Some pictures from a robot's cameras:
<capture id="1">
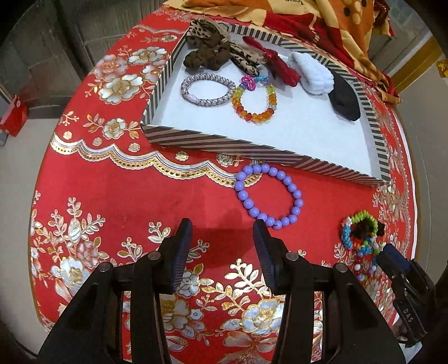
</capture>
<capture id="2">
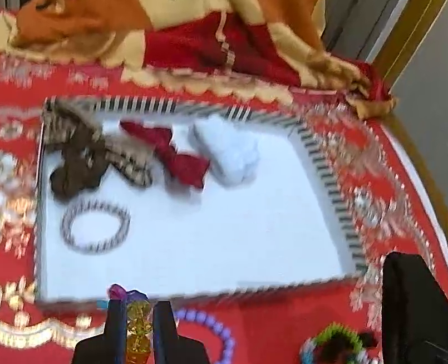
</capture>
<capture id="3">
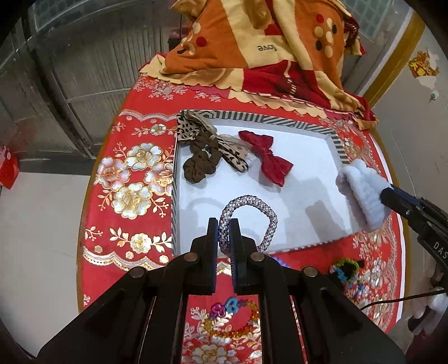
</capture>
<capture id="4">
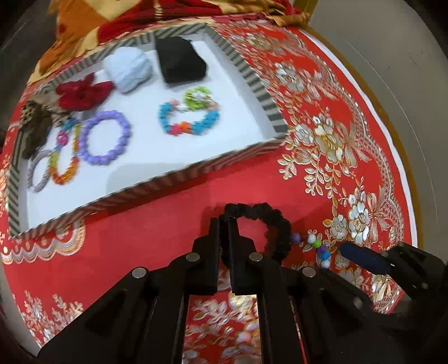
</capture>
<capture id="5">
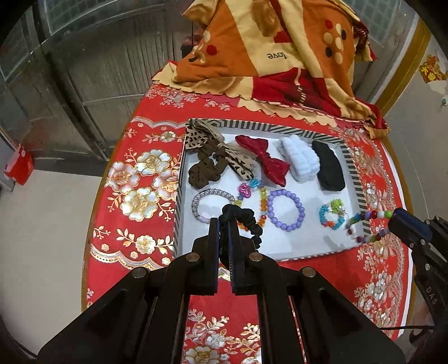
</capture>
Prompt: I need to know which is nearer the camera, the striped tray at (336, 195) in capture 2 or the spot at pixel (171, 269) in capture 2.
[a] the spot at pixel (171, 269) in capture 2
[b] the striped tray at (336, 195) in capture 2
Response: [a] the spot at pixel (171, 269) in capture 2

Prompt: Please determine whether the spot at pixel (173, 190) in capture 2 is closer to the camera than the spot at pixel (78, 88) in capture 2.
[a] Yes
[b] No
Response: [a] Yes

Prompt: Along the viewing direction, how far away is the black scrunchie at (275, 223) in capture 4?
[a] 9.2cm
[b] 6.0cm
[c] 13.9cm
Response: [c] 13.9cm

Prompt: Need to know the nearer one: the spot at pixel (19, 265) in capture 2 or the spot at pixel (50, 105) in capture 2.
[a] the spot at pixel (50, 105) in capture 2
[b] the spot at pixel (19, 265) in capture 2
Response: [b] the spot at pixel (19, 265) in capture 2

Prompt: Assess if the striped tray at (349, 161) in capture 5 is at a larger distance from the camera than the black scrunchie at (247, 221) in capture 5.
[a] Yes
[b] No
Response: [a] Yes

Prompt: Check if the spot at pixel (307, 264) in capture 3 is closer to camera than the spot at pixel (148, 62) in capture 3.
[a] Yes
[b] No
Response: [a] Yes

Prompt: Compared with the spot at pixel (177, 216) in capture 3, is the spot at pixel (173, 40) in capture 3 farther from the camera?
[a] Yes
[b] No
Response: [a] Yes

